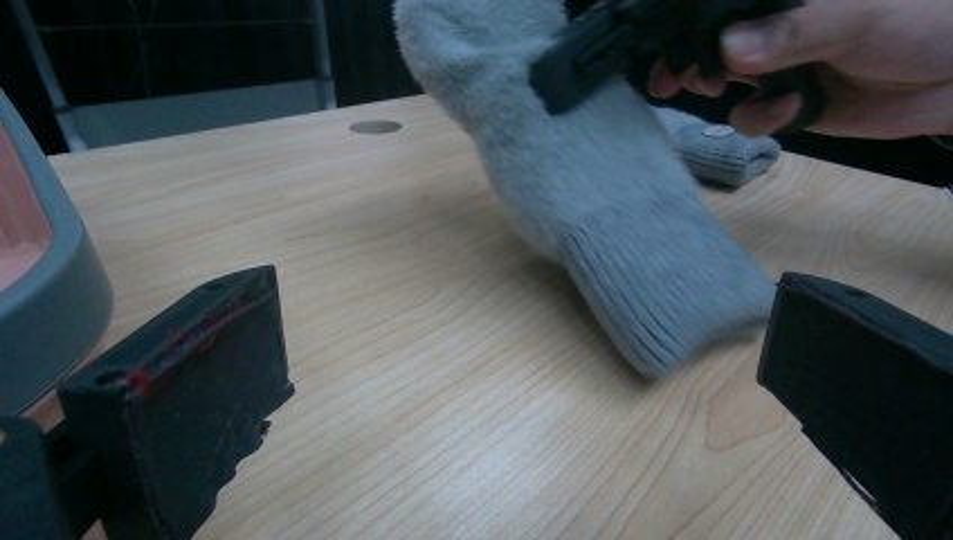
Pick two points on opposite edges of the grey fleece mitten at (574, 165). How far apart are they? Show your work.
Real size ≈ 7.4 cm
Edge pixels: (510, 210), (650, 112)
Size in pixels = √((650 − 510)² + (210 − 112)²) = 171 px
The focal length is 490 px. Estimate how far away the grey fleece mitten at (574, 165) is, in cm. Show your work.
Depth = focal length × real size ÷ size in pixels = 490 × 7.4 ÷ 171 = 21.2 cm
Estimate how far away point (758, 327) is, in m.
0.201
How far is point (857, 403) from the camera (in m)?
0.070
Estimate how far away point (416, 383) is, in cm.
18.0
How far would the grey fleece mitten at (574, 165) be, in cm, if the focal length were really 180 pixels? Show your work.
Depth = focal length × real size ÷ size in pixels = 180 × 7.4 ÷ 171 = 7.8 cm
